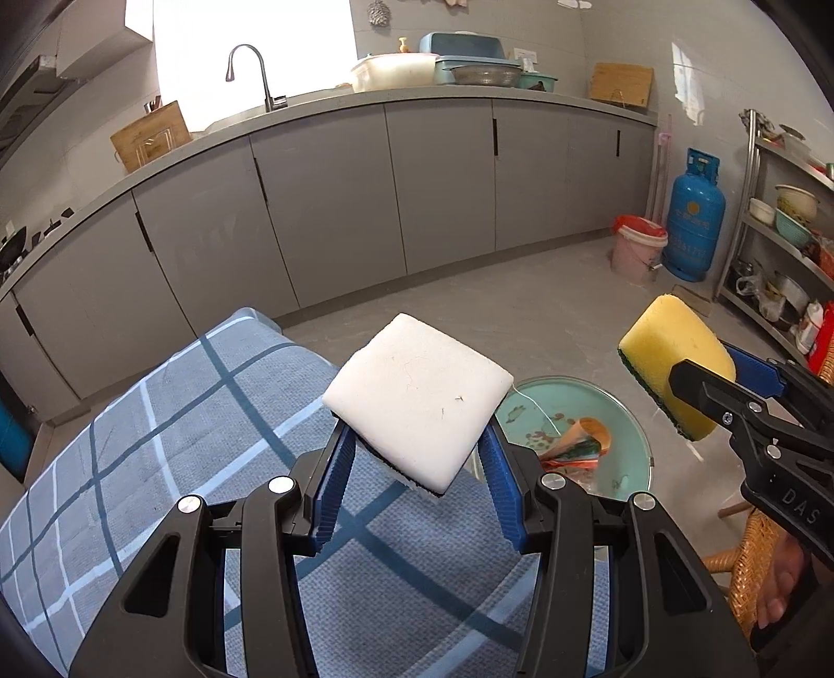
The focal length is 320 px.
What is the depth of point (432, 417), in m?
0.108
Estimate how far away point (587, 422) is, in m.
0.358
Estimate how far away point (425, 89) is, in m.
0.794
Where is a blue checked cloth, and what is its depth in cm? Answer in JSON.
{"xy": [418, 587], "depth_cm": 14.6}
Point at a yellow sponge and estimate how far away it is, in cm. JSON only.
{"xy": [667, 335], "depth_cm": 11.8}
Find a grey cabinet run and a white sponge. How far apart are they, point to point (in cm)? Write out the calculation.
Grey cabinet run: pixel (204, 213), depth ≈ 78.8 cm
White sponge: pixel (418, 394), depth ≈ 11.3 cm
Difference in the image plane ≈ 77.5 cm
Depth difference = 78.8 - 11.3 = 67.5 cm
Straight-line distance = sqrt(difference in the image plane^2 + depth difference^2) = sqrt(77.5^2 + 67.5^2) = 102.8 cm
